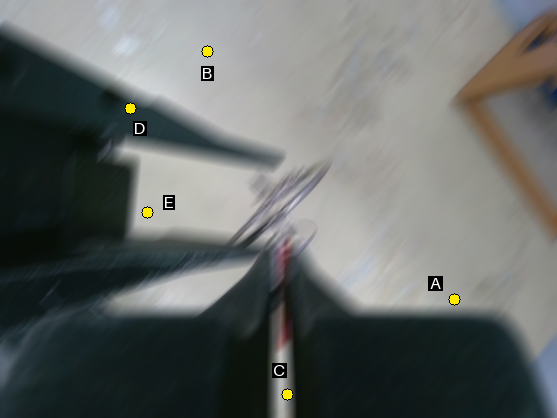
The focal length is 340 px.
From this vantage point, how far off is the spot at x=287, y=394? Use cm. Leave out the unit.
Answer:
49.7
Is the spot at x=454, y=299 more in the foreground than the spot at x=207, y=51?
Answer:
no
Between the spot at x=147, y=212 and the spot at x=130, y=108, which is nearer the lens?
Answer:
spot at x=130, y=108
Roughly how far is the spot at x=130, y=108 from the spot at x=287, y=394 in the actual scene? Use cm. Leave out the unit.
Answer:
48.3
